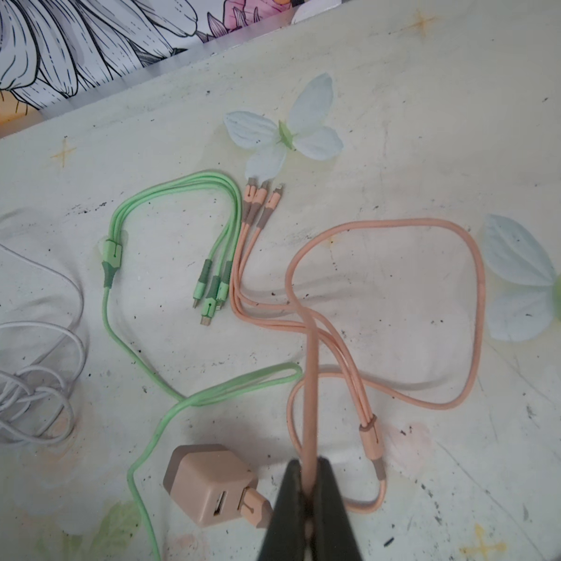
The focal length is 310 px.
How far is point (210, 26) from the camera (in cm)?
34.2
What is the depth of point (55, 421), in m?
0.273
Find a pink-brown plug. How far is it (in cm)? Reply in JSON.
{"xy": [207, 485], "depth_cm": 18.3}
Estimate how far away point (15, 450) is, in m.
0.277
